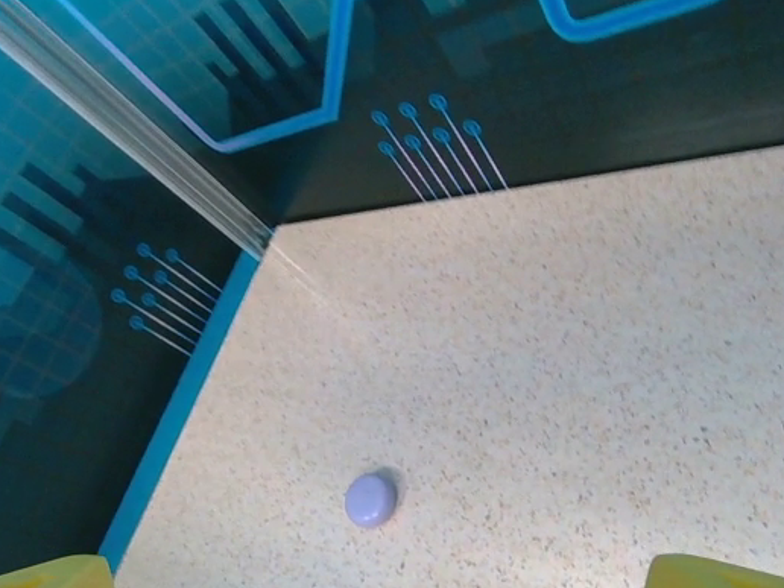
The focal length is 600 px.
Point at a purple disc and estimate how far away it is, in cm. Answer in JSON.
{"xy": [371, 494], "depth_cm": 53.0}
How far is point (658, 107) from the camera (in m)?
0.49
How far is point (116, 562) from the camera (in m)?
0.74
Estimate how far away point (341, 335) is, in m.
0.69
